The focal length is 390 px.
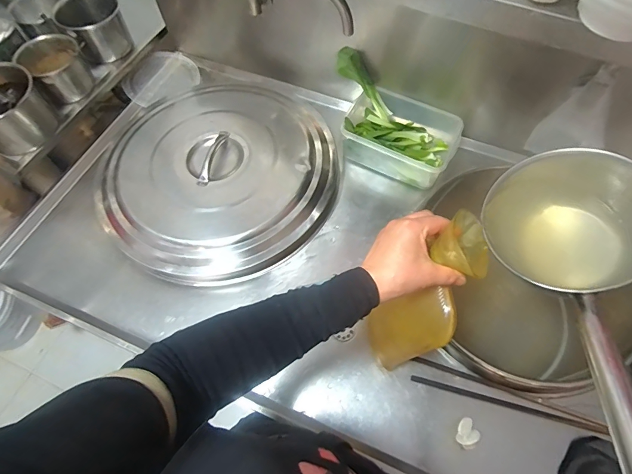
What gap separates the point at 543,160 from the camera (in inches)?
16.03

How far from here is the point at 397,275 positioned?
1.334 ft

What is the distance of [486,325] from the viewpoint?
823mm

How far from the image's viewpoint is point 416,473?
0.59 metres

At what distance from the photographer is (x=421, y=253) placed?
1.370 feet

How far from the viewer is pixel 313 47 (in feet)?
2.97

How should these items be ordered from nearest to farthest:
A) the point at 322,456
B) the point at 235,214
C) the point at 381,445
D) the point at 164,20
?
the point at 322,456 → the point at 381,445 → the point at 235,214 → the point at 164,20

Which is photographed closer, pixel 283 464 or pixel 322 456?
pixel 283 464

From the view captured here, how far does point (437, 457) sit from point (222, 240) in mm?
497

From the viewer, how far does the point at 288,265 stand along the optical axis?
0.72 metres

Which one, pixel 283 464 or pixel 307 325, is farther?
pixel 307 325

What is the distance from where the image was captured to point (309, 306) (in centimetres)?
38.5

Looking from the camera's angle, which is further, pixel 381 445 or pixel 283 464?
pixel 381 445

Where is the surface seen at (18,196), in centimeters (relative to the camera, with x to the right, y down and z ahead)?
(-83.7, -11.5, 113.8)

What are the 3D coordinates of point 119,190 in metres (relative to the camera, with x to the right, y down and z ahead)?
(-0.372, -0.089, 0.755)

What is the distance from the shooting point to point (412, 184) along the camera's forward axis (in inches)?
30.51

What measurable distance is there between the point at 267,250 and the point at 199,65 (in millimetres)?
560

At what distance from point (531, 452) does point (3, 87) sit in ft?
3.69

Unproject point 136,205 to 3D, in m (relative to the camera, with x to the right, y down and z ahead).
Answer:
(-0.329, -0.058, 0.730)

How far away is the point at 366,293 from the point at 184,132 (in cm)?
57.2

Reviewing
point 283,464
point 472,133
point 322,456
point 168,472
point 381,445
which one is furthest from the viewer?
point 472,133

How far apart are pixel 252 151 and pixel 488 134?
50.3 cm

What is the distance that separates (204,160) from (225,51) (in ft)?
1.28
